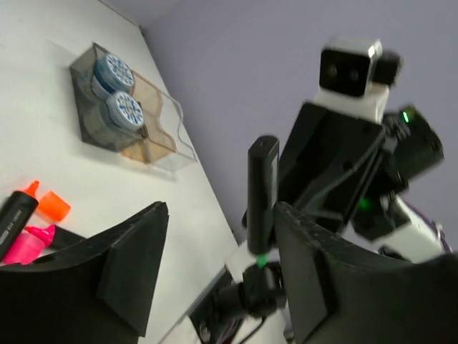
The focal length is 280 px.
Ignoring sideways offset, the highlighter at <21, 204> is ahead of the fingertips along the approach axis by 0.08 metres.
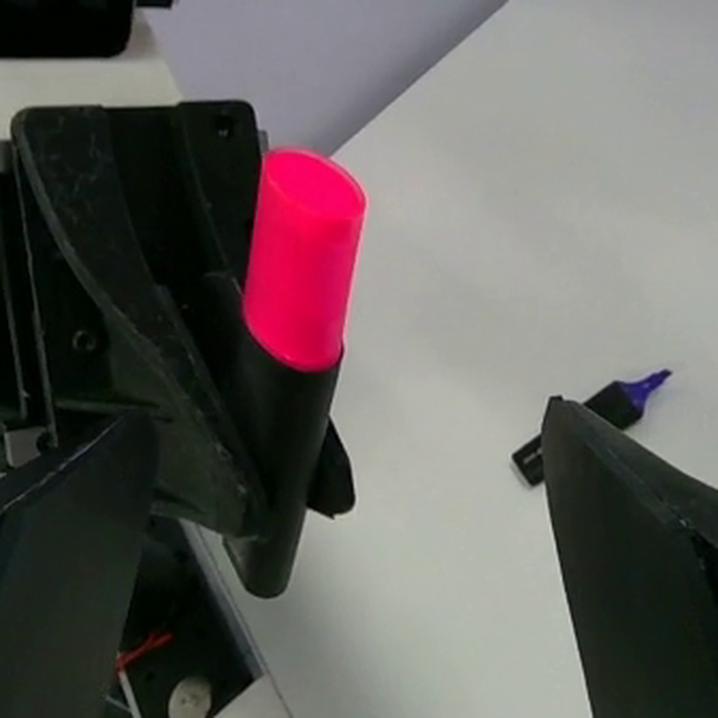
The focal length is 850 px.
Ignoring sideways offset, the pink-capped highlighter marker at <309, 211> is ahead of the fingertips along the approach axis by 0.02 metres.
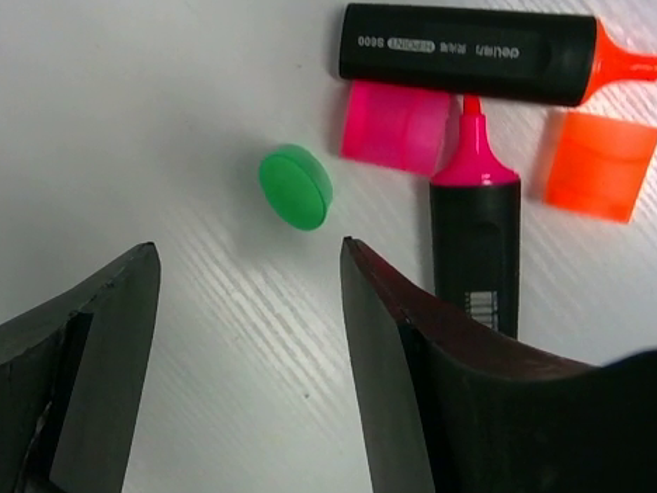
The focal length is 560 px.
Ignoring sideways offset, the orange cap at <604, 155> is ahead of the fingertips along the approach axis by 0.03 metres.
